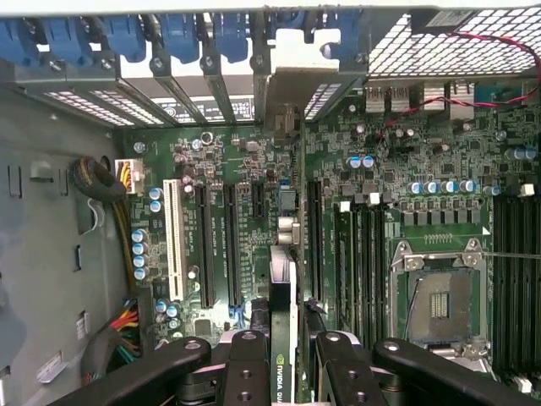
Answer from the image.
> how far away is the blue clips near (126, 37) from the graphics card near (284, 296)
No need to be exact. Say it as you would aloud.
four inches
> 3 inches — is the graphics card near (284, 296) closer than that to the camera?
no
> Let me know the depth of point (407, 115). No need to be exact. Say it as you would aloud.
nine inches
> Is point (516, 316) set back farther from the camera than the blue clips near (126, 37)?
yes
